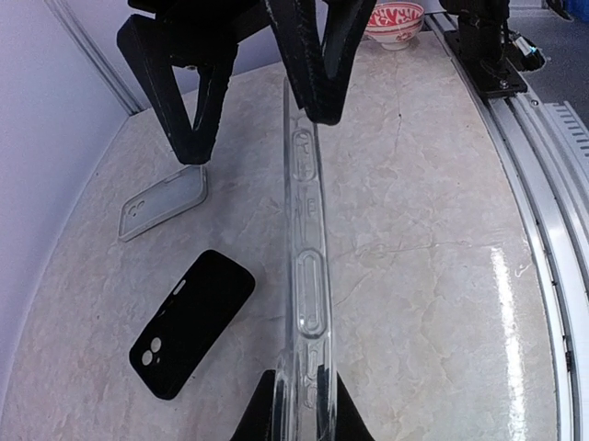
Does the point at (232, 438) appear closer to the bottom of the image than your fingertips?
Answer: Yes.
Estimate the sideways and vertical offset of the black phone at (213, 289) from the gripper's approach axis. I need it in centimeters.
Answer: The alignment correction needed for the black phone at (213, 289) in the gripper's own frame is 8.0 centimeters left and 10.8 centimeters down.
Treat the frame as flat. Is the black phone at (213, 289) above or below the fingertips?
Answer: In the frame, the black phone at (213, 289) is above the fingertips.
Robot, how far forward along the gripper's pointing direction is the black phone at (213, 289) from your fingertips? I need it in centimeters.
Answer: The black phone at (213, 289) lies ahead of the gripper tips, along the gripper axis, by 18.4 centimeters.
